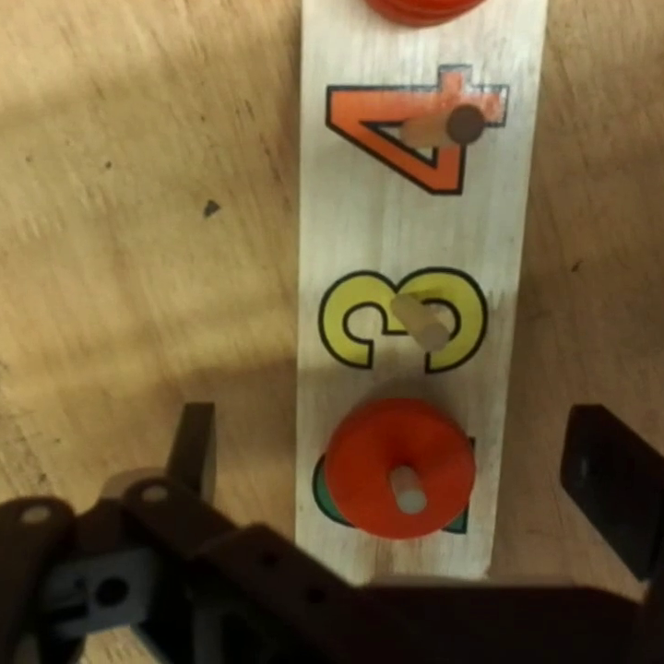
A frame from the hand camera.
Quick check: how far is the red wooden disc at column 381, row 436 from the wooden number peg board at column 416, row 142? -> Estimated: 7.1 centimetres.
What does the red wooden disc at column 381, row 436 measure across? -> That'd be about 3.7 centimetres.
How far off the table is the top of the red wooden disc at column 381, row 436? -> It reaches 2.3 centimetres.
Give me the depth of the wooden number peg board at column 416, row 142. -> Roughly 15.9 centimetres from the viewpoint.
